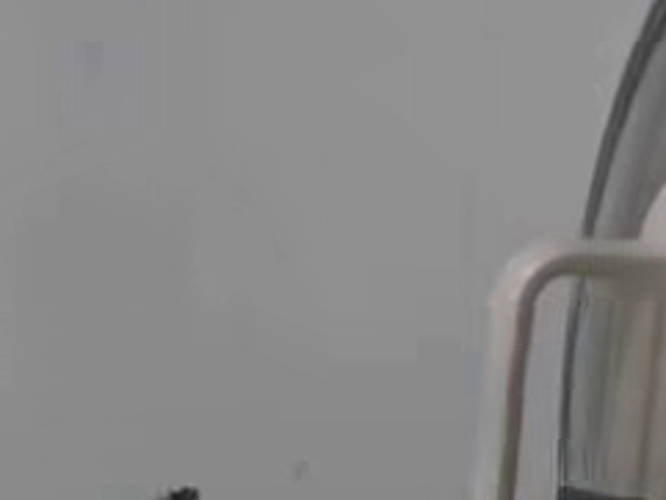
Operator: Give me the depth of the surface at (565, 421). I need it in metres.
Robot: approx. 0.366 meters
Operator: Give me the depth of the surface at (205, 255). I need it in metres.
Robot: approx. 0.520 meters
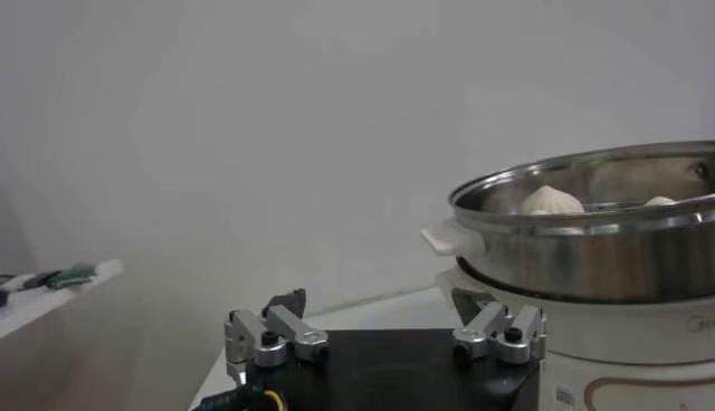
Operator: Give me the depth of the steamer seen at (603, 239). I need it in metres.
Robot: approx. 0.268 meters
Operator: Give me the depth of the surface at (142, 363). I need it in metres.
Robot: approx. 0.728 meters
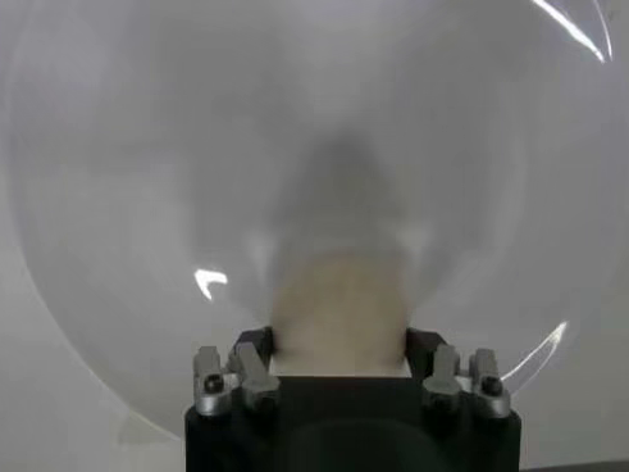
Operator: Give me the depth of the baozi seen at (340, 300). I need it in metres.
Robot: approx. 0.231 meters
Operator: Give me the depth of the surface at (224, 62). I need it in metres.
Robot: approx. 0.219 meters
